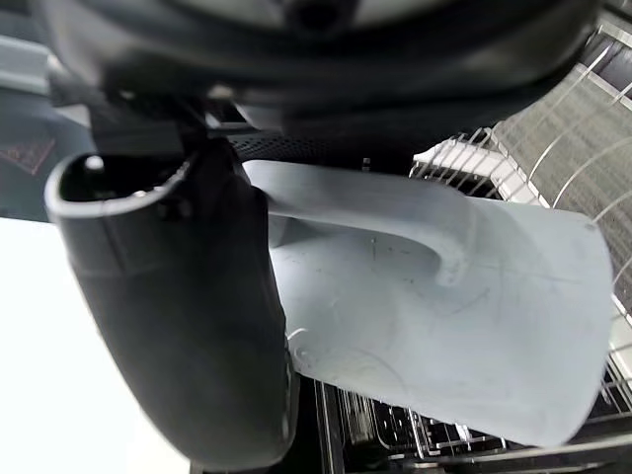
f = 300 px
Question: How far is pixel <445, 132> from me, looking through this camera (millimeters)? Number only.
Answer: 61

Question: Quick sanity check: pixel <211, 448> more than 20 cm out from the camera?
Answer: nope

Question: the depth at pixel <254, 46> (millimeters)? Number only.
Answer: 40

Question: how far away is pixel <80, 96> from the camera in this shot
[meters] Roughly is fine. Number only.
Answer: 0.05

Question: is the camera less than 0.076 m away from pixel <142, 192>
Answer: yep

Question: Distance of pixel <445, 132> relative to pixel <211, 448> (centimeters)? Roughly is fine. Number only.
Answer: 8

